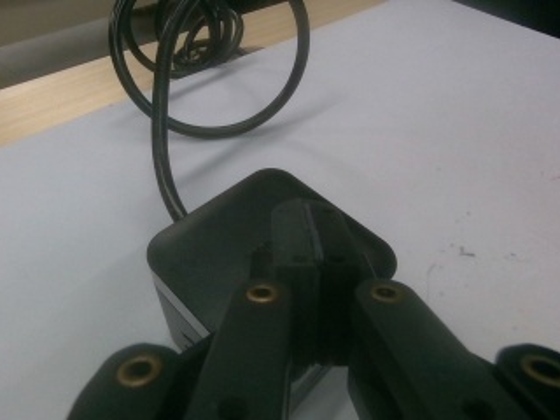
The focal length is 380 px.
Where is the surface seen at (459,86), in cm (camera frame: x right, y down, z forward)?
(14.3, -9.9, 30.8)

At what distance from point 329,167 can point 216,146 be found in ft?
0.23

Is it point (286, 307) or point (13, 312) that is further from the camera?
point (13, 312)

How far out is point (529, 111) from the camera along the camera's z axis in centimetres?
29.3

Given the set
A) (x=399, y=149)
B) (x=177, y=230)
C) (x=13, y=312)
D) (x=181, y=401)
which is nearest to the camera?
(x=181, y=401)

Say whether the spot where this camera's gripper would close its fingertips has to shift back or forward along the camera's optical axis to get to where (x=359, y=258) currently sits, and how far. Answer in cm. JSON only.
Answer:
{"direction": "back", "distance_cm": 3.0}

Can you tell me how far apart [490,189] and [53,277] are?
23.8 centimetres

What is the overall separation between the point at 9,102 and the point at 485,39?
42.1 cm

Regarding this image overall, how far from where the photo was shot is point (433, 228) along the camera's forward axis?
204 mm

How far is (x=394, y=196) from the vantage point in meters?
0.22

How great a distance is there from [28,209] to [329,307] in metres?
0.17

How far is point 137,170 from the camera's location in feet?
0.69

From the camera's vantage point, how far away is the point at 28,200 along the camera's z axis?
0.624 ft

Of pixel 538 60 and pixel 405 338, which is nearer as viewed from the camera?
pixel 405 338

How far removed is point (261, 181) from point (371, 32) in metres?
0.29

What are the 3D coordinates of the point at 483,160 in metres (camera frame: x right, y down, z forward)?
(0.131, -0.032, 0.248)

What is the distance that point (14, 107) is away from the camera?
10.59 inches

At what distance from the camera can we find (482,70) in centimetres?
32.9

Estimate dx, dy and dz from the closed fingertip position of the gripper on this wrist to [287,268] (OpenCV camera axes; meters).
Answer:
(-0.004, 0.005, -0.035)

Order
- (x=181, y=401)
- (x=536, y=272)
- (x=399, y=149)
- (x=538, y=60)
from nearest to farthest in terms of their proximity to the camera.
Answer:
(x=181, y=401) < (x=536, y=272) < (x=399, y=149) < (x=538, y=60)

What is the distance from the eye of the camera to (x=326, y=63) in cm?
31.3

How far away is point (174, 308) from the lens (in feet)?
0.36

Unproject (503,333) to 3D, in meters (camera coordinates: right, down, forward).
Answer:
(0.097, 0.054, 0.167)

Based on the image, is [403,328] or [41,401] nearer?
[403,328]

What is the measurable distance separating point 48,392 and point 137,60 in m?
0.24

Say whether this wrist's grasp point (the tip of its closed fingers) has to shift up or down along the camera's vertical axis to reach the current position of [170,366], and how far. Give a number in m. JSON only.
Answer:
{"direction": "down", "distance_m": 0.017}

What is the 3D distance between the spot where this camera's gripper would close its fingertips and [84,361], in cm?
9.8
